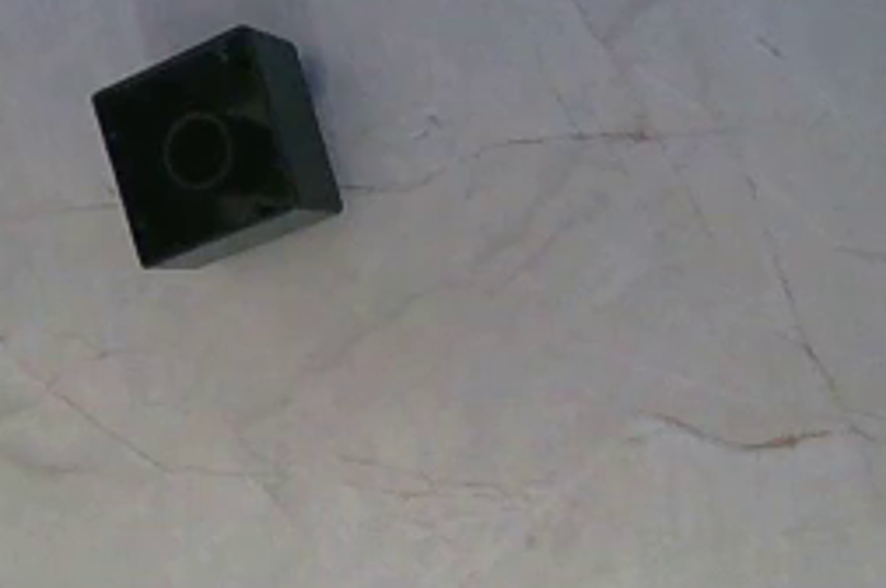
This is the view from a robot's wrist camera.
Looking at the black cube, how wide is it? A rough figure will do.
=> I'd put it at 3cm.
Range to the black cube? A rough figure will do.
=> About 23cm.
